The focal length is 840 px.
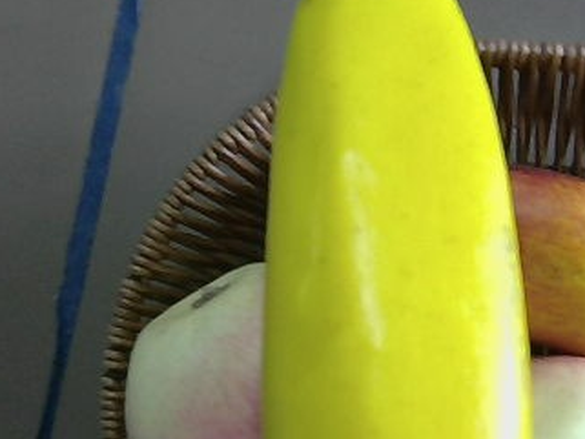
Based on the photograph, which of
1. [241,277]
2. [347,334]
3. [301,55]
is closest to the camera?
[347,334]

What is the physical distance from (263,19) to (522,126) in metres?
0.110

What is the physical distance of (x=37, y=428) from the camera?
334mm

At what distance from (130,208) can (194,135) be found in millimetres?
38

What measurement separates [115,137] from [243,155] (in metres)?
0.076

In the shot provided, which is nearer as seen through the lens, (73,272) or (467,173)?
(467,173)

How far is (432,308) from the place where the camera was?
0.119 meters

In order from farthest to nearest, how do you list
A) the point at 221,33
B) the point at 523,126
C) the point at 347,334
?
the point at 221,33
the point at 523,126
the point at 347,334

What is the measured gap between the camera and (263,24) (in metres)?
0.329

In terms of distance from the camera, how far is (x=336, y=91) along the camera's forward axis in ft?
0.445

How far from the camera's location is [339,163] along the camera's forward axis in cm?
12.9

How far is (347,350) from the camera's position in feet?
0.392

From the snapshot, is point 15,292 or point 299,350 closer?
point 299,350

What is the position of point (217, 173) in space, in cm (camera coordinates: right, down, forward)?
(-2.5, -1.5, 28.4)

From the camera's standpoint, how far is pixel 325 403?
0.120 metres

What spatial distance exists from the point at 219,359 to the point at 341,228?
0.375 feet

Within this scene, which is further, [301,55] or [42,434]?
[42,434]

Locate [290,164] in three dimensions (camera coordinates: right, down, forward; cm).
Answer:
(0.0, -0.9, 13.6)

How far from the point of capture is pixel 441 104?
133mm

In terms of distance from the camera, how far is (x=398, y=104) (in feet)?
0.433

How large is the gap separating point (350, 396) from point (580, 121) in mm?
192

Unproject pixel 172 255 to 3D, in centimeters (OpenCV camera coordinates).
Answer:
(-4.1, 1.2, 28.8)

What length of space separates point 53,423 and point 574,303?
205 millimetres
